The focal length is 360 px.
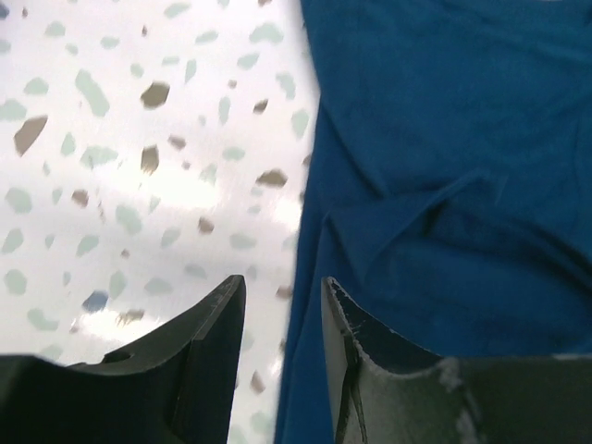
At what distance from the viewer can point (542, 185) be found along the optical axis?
239 mm

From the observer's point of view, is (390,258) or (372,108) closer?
(390,258)

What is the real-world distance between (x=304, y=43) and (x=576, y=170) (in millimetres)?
200

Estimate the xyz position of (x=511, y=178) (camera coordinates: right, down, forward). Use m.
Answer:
(0.140, -0.031, 0.239)

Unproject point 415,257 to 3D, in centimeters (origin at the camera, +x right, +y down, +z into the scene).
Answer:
(6.5, 1.9, 20.5)

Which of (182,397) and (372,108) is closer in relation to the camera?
(182,397)

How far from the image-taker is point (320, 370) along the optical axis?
0.223 meters

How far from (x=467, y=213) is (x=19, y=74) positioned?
0.283 m

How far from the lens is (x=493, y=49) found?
24.0 centimetres

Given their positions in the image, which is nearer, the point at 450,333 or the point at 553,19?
the point at 450,333

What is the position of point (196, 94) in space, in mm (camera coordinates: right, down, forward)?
(-68, -84, 231)

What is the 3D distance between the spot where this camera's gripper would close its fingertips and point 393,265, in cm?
8.1

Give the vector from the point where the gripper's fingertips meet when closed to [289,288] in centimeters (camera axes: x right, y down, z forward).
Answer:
(0.0, 1.6, 8.4)

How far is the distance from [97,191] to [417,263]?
19.9cm

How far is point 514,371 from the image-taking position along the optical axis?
3.3 centimetres

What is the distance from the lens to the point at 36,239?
220 mm

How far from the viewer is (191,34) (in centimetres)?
23.1

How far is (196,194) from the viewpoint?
0.750ft

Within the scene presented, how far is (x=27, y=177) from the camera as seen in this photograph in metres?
0.220

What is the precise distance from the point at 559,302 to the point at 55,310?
0.991ft

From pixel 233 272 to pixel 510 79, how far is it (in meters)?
0.225

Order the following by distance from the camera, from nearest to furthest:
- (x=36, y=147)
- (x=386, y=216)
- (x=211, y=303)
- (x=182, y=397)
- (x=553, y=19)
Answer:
1. (x=182, y=397)
2. (x=211, y=303)
3. (x=386, y=216)
4. (x=36, y=147)
5. (x=553, y=19)

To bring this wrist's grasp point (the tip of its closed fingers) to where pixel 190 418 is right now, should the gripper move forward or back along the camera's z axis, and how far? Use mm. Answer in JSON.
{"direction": "back", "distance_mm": 75}

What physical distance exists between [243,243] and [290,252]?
0.031m

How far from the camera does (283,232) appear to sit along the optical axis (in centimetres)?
23.3

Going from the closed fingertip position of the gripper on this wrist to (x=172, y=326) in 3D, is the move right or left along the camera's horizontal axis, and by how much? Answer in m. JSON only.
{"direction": "left", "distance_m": 0.025}

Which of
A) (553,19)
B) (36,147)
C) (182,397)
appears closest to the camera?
(182,397)
